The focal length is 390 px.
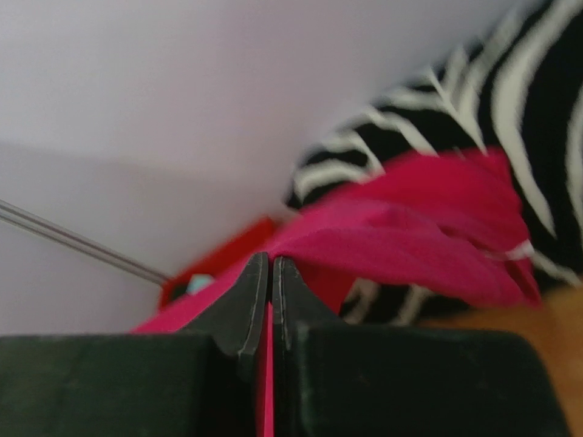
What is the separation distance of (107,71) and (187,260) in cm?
54.7

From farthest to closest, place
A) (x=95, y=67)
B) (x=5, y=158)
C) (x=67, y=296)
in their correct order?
(x=67, y=296) > (x=5, y=158) > (x=95, y=67)

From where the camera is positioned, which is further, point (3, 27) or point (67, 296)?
point (67, 296)

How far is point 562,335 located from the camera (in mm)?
450

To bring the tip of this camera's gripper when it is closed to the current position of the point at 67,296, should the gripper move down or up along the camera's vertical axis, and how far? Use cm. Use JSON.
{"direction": "down", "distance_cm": 17.1}

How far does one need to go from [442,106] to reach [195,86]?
375 mm

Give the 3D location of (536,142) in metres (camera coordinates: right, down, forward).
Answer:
(0.258, -0.080, 0.424)

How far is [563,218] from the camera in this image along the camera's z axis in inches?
16.25

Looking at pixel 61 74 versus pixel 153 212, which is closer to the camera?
pixel 61 74

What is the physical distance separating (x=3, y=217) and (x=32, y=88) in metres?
0.40

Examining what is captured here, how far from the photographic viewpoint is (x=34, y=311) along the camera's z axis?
2.757ft

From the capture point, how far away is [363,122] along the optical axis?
63.0 centimetres

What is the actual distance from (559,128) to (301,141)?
399 mm

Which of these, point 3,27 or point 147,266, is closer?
point 3,27

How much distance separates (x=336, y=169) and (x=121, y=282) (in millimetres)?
705

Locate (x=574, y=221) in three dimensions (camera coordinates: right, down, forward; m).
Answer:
(0.286, 0.003, 0.410)

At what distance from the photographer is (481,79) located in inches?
19.22

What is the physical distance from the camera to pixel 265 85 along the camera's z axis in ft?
2.06

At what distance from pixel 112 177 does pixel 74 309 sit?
14.04 inches

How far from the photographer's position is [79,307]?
3.002 ft

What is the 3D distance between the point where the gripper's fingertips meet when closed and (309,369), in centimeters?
11.5

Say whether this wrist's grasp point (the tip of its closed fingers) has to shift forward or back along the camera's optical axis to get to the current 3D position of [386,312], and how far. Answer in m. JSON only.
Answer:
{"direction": "forward", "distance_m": 0.425}

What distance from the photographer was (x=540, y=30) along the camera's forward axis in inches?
18.12

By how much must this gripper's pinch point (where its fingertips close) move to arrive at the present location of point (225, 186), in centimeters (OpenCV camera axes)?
(-13.0, -8.3, 66.1)

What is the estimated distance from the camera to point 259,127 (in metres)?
0.69

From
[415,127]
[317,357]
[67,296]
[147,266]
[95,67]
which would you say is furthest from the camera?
[147,266]

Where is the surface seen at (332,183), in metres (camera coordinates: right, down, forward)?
(0.064, -0.055, 0.621)
